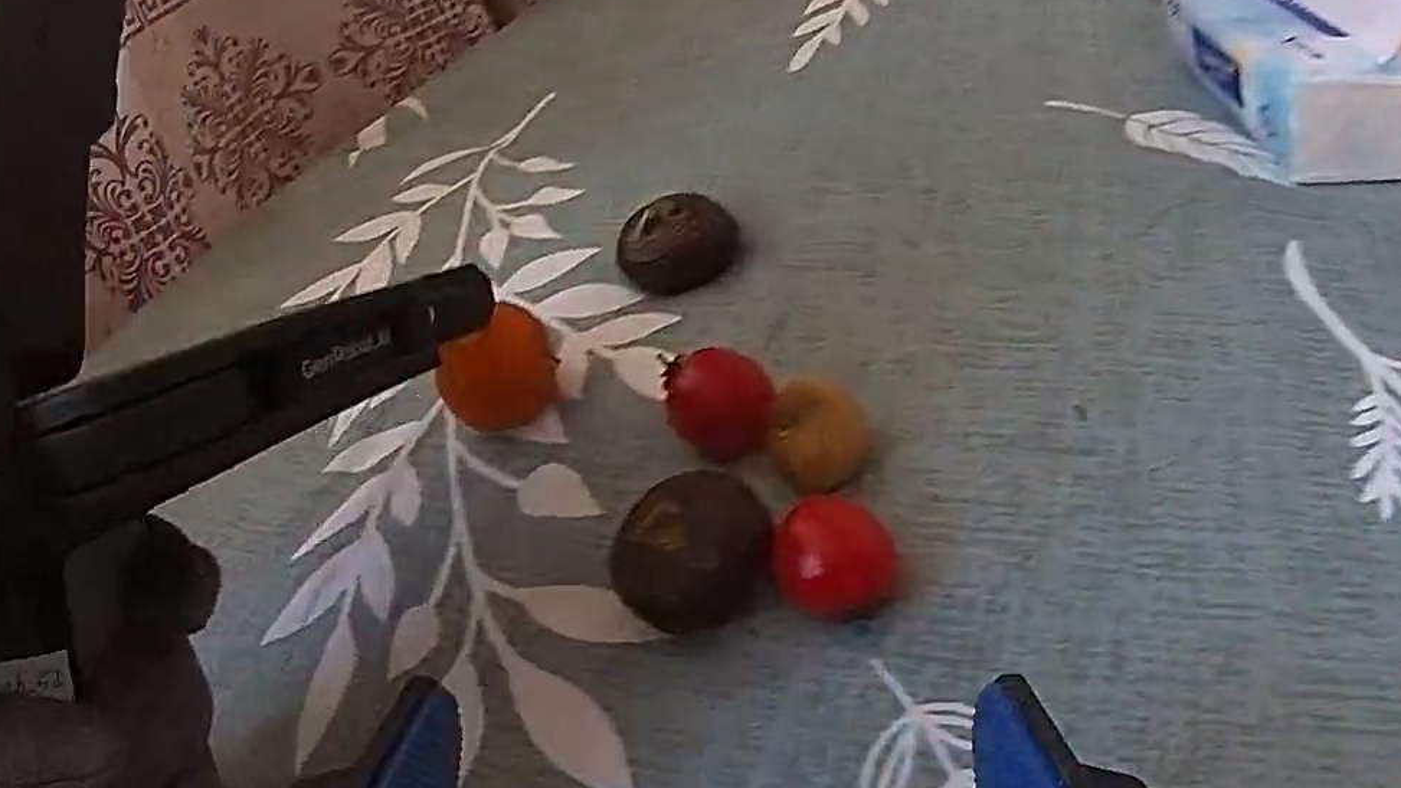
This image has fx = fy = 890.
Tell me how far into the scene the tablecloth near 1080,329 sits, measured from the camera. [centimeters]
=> Somewhere near 23.5 cm.
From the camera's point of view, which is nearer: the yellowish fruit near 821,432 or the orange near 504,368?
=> That's the yellowish fruit.
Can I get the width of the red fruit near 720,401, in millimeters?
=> Approximately 29 mm.
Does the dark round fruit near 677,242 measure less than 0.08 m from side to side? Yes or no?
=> yes
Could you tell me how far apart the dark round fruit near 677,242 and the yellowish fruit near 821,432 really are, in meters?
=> Roughly 0.107 m in a straight line.
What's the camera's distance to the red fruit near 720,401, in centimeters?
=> The depth is 22.5 cm.
